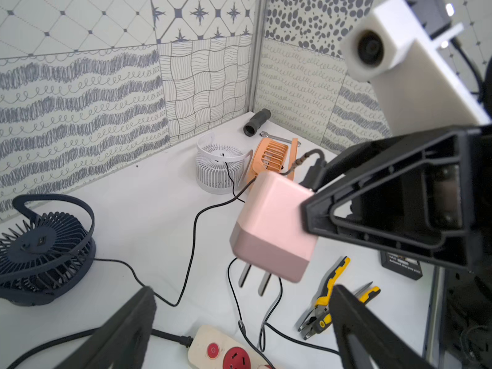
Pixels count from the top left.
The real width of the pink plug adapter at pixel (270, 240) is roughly 4.5 centimeters.
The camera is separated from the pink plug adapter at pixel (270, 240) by 11.3 centimeters.
